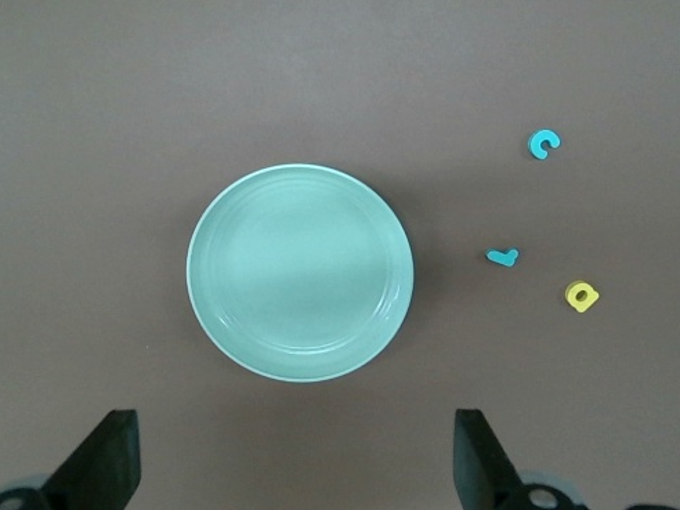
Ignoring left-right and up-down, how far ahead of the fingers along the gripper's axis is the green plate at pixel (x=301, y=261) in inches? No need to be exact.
About 13 inches.
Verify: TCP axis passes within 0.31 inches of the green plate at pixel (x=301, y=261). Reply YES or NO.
NO.
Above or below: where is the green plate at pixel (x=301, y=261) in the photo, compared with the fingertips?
Above.
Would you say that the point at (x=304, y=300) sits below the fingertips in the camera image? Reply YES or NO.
NO.
